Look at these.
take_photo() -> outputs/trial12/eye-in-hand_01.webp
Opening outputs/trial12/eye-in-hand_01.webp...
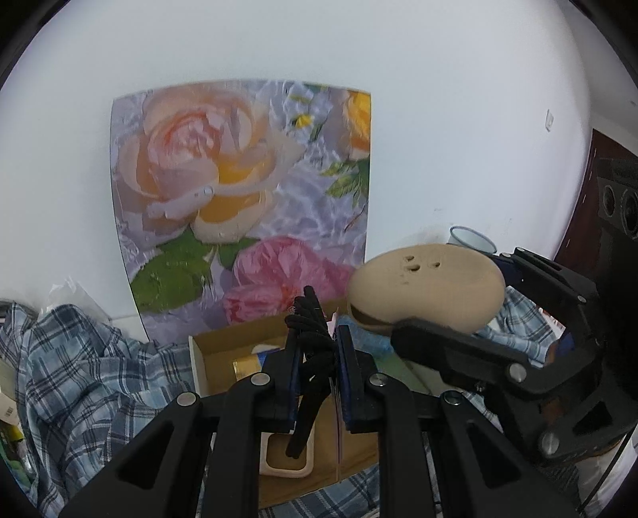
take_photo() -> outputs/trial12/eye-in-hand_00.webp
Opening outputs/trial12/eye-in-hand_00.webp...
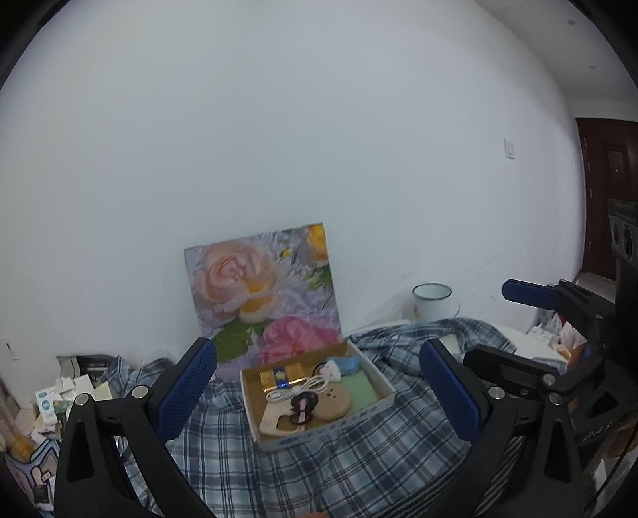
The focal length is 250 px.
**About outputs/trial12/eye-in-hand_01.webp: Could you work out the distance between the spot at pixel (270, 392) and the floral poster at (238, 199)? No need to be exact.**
roughly 8 in

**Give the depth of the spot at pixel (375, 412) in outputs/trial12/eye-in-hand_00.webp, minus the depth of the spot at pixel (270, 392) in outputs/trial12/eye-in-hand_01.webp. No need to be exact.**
12 in

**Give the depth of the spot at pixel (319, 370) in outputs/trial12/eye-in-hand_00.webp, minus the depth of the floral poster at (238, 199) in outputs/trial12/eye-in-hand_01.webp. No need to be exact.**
8 in

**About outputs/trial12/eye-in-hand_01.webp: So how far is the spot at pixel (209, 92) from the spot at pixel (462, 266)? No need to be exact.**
roughly 10 in

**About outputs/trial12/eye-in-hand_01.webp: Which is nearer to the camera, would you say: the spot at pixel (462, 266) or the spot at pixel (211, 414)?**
the spot at pixel (211, 414)

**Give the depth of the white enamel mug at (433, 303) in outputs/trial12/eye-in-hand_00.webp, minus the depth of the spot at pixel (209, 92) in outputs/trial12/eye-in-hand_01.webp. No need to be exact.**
15 in

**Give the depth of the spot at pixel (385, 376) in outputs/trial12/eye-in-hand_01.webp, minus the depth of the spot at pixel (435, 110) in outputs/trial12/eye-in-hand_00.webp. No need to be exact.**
-18 in

